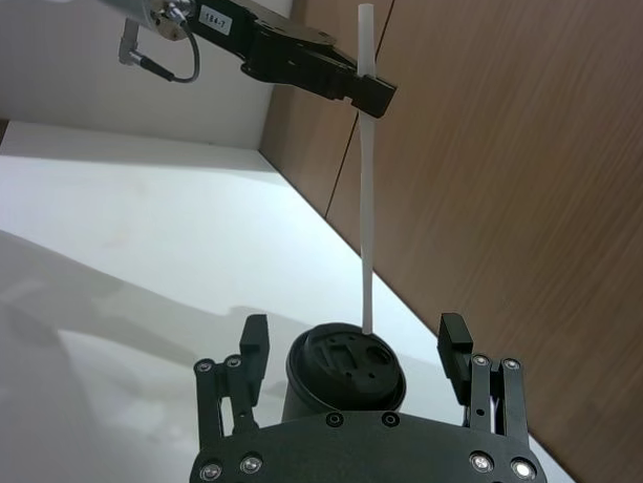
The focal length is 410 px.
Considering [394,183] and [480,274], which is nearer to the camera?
[480,274]

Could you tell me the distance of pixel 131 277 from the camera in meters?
0.467

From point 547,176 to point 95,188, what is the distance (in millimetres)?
594

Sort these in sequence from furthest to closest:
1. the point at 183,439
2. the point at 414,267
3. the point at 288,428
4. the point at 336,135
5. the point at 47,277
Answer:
the point at 336,135 > the point at 414,267 > the point at 47,277 > the point at 183,439 > the point at 288,428

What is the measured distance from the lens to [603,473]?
0.369 meters

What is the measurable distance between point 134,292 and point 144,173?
0.307 meters

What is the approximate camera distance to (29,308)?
1.281 ft

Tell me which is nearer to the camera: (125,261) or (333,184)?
(125,261)

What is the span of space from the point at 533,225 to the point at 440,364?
195mm

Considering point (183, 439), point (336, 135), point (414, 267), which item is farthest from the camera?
point (336, 135)

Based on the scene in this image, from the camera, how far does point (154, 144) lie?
817 millimetres

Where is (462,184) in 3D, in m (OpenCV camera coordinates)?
(0.173, -0.071, 0.505)

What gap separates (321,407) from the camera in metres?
0.260

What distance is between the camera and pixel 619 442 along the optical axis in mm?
358

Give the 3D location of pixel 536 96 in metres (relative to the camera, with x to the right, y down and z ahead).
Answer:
(0.223, -0.151, 0.420)

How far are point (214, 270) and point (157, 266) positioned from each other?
6.7 centimetres

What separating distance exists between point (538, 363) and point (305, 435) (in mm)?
390

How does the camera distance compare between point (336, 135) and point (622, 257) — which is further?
point (336, 135)

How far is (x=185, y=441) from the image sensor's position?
319 millimetres

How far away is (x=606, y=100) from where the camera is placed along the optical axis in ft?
1.188

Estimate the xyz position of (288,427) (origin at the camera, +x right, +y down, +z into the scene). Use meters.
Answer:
(-0.009, 0.053, 0.117)

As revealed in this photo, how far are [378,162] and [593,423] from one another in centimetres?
43.3

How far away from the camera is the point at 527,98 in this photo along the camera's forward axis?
0.429 metres
